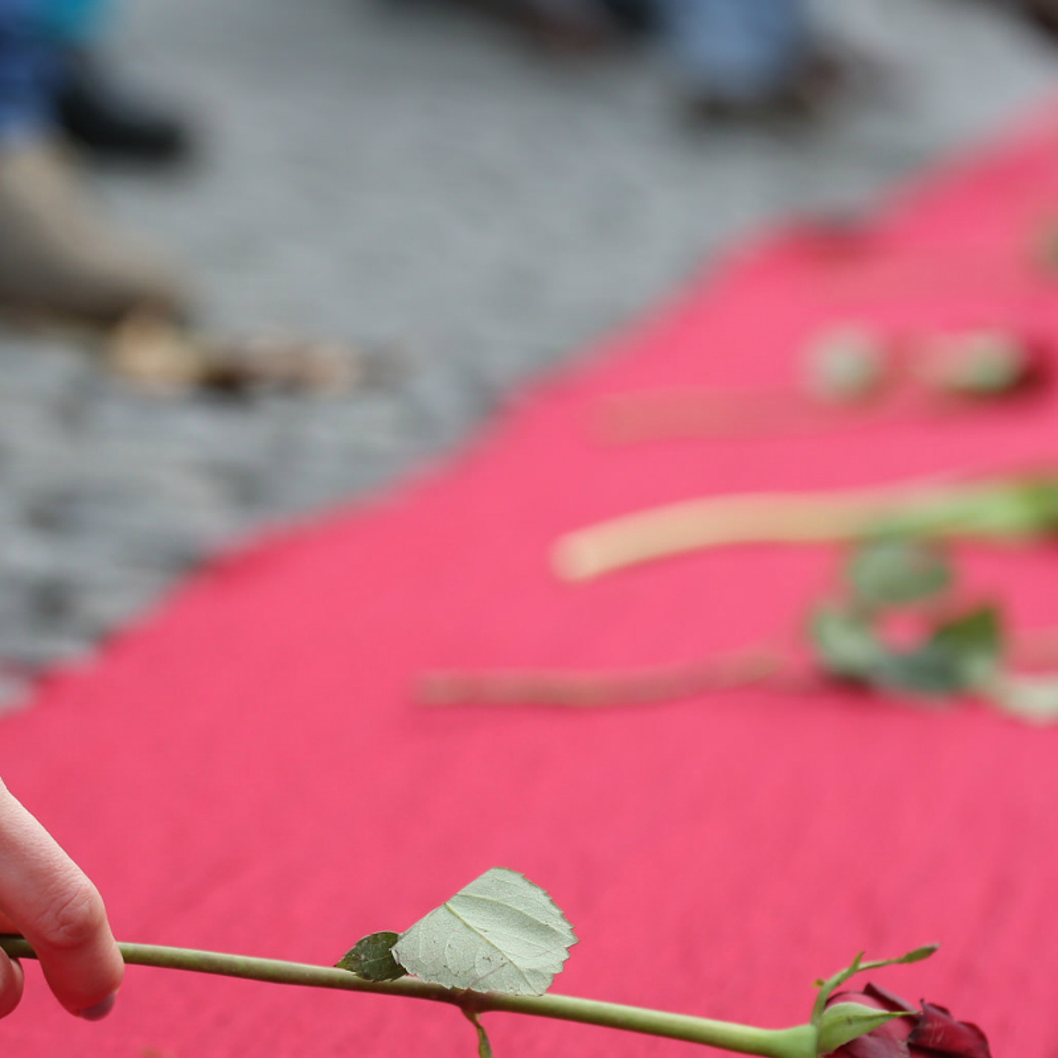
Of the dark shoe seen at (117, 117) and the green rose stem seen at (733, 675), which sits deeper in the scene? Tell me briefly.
The dark shoe is farther.
